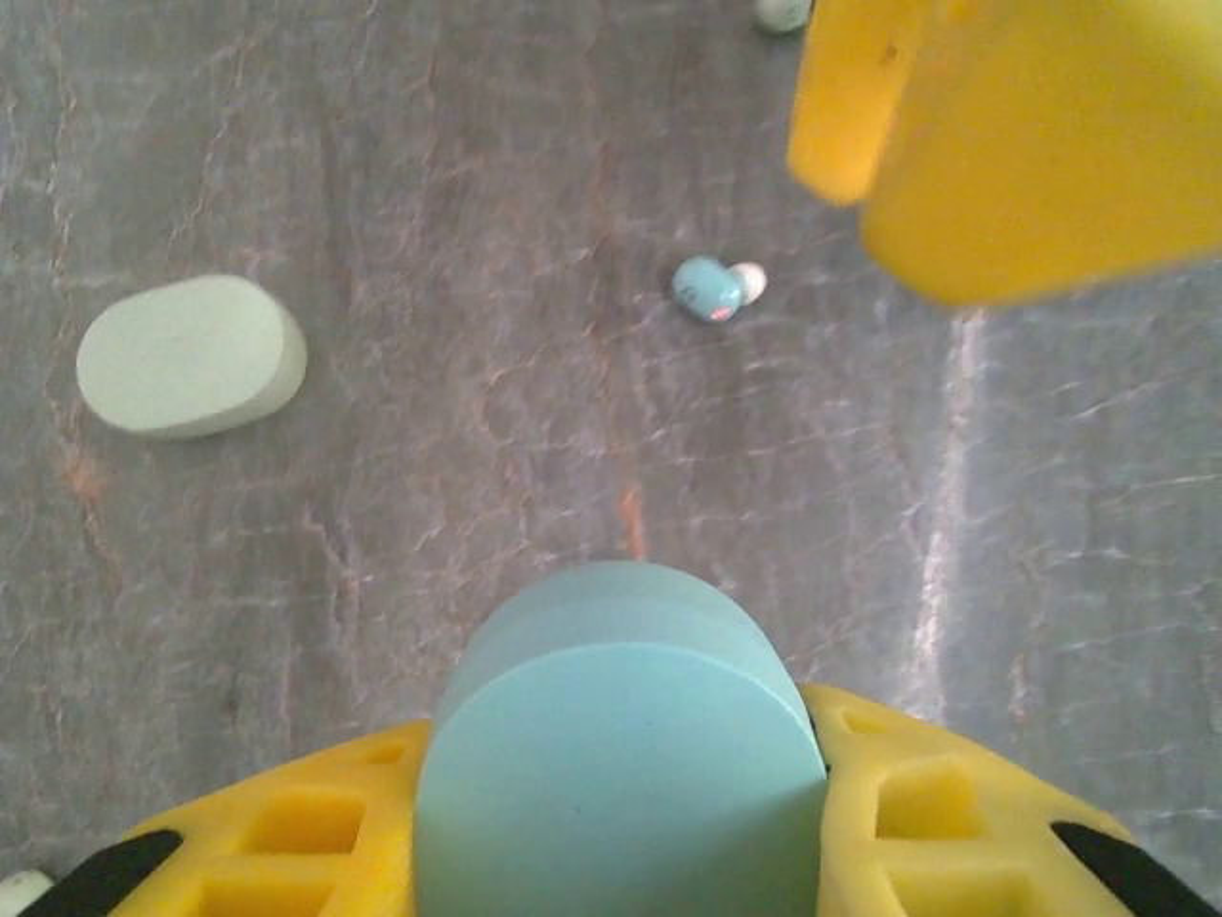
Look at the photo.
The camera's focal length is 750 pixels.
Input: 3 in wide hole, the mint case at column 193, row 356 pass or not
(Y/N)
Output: Y.
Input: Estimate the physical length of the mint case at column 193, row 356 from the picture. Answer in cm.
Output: 6.1 cm.
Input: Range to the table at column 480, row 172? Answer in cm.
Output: 24.0 cm.
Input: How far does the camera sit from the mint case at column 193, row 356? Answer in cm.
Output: 20.7 cm.
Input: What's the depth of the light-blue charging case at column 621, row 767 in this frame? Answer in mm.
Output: 65 mm.
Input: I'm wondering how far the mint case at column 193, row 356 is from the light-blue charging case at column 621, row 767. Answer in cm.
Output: 19.0 cm.
